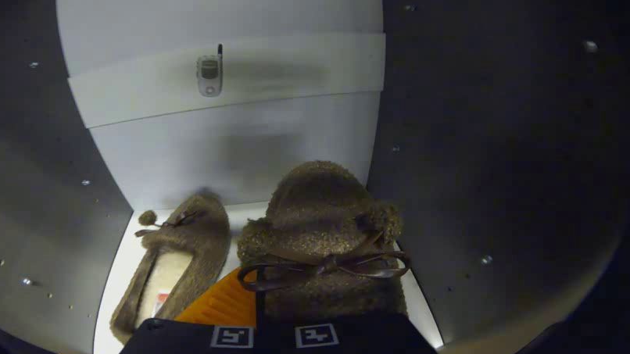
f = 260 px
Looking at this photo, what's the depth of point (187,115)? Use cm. 23.4
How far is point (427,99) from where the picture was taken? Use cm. 19.0
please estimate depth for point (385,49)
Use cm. 22.9
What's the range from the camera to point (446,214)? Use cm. 19.1
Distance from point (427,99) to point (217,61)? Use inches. 7.6
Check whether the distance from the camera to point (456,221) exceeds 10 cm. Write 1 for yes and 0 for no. 1
